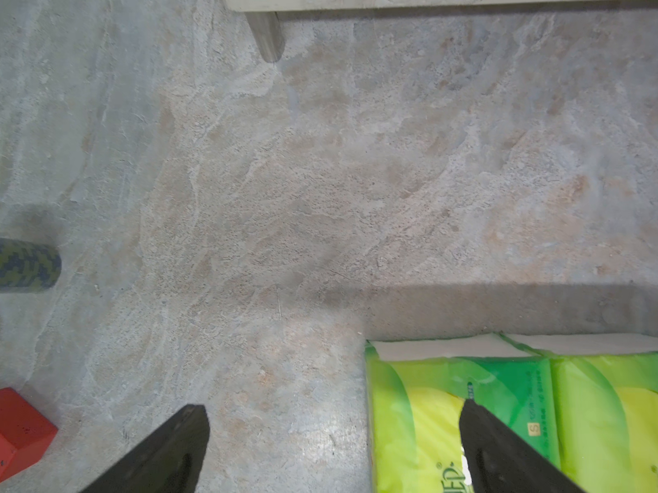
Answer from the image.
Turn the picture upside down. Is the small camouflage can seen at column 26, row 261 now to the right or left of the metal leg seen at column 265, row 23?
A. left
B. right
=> B
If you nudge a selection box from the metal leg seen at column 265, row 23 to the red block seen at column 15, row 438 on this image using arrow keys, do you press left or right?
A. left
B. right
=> A
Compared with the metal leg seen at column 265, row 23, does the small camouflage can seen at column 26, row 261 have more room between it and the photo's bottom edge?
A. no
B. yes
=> A
